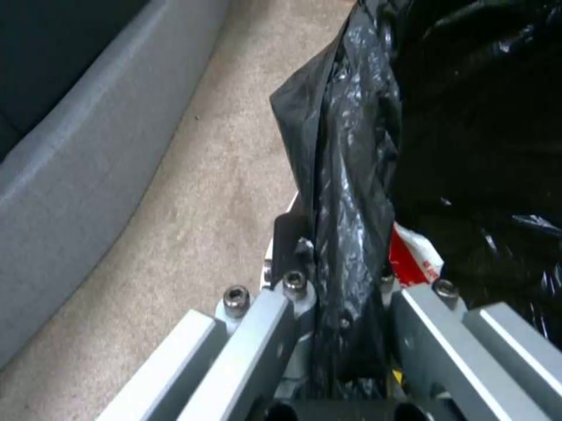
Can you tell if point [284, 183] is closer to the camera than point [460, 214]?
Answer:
No.
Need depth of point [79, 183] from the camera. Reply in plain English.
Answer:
Approximately 16.8 in.
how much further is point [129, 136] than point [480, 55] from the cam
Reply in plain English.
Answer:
Point [129, 136] is farther by 12.6 in.
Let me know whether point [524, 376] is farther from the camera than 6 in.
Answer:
No.
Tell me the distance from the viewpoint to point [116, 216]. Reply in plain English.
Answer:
Approximately 20.3 in.
